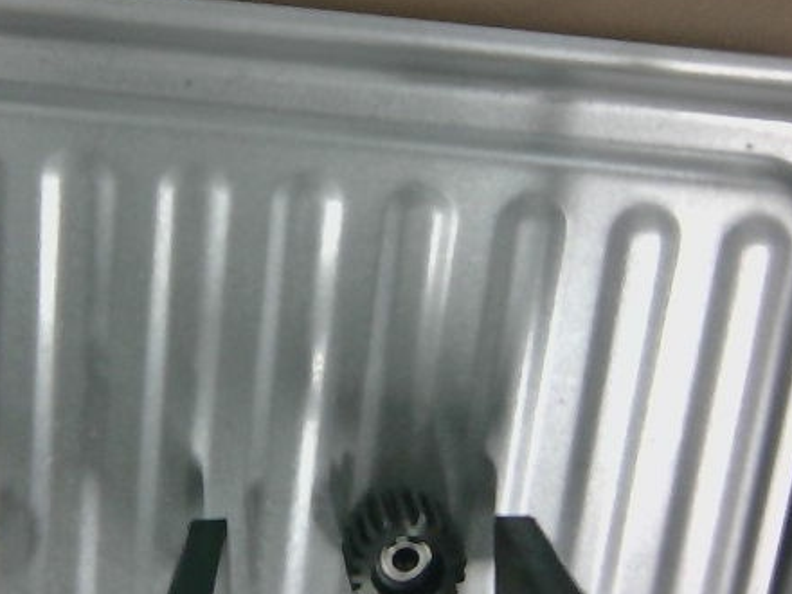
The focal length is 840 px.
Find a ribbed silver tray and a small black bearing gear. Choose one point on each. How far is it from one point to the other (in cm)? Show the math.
Ribbed silver tray: pixel (125, 267), depth ≈ 14.9 cm
Small black bearing gear: pixel (405, 558), depth ≈ 15.0 cm
Offset across the image ≈ 7.2 cm
Depth offset = 15.0 - 14.9 = 0.1 cm
Distance = √(offset across the image² + depth offset²) = √(7.2² + 0.1²) = 7.2 cm
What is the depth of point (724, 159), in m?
0.145
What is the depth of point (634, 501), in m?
0.157
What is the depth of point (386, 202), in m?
0.147
